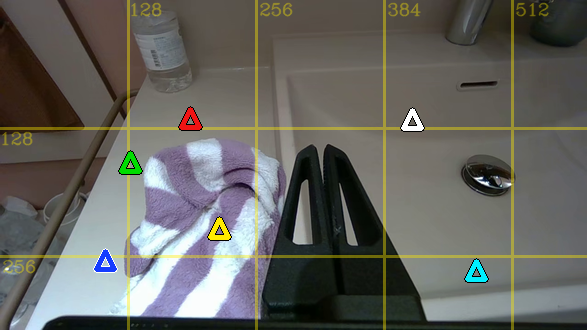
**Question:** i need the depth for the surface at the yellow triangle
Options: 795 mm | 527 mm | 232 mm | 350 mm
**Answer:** 232 mm

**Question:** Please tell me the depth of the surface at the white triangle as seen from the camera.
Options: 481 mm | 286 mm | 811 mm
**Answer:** 481 mm

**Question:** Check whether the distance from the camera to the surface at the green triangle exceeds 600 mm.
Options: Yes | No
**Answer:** No

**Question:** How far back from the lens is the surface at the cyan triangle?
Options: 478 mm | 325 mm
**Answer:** 325 mm

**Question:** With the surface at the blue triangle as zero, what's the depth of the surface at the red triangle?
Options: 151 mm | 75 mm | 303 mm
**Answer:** 151 mm

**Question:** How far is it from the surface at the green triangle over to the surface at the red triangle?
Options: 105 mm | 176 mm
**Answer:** 105 mm

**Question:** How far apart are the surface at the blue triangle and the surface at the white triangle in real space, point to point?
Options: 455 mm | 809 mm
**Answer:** 455 mm

